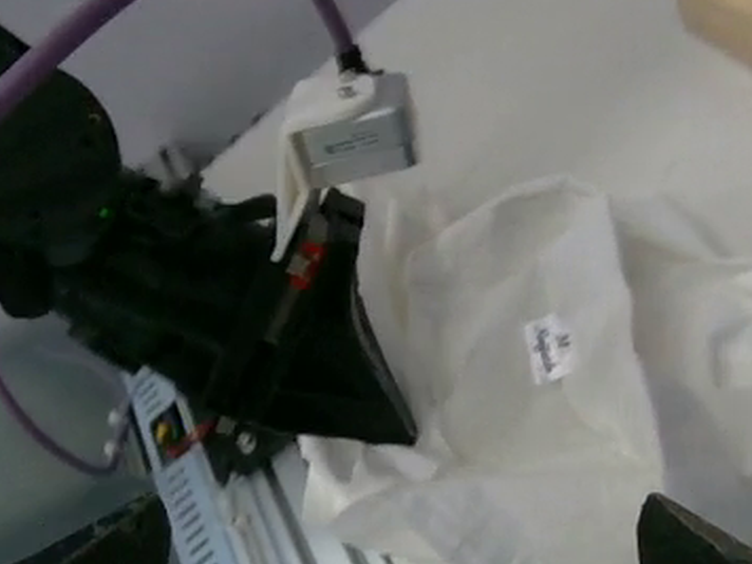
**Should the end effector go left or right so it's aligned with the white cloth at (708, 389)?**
Right

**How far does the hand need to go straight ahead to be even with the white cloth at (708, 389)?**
16.7 centimeters

